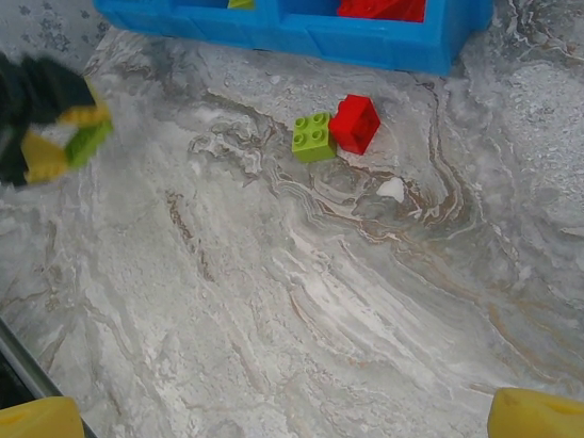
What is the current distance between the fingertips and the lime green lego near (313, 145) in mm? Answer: About 266 mm
